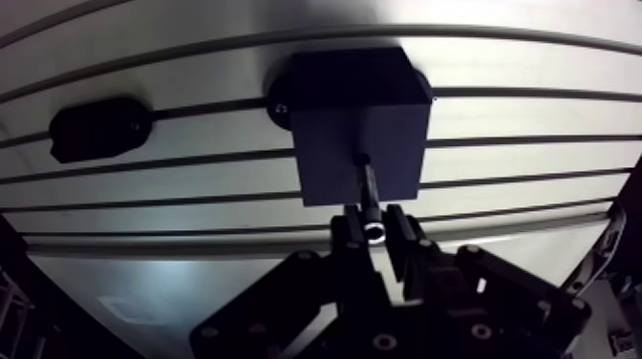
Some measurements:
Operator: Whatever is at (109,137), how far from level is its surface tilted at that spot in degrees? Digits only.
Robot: 18
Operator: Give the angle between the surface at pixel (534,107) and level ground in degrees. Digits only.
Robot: 0
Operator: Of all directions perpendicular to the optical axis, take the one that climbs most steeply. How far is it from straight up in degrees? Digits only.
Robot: 45
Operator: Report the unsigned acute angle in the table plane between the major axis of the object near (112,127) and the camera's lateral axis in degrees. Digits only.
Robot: 2
